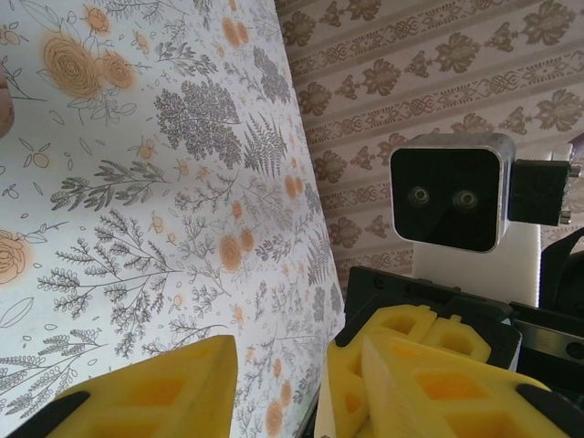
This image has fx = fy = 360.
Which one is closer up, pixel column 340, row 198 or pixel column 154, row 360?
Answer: Pretty sure it's pixel column 154, row 360.
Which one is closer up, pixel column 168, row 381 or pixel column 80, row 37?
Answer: Pretty sure it's pixel column 168, row 381.
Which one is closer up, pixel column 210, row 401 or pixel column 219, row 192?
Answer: Pretty sure it's pixel column 210, row 401.
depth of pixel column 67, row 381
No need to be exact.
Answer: Looks like 21 cm.
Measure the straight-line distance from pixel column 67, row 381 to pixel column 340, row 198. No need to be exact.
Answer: roughly 59 cm
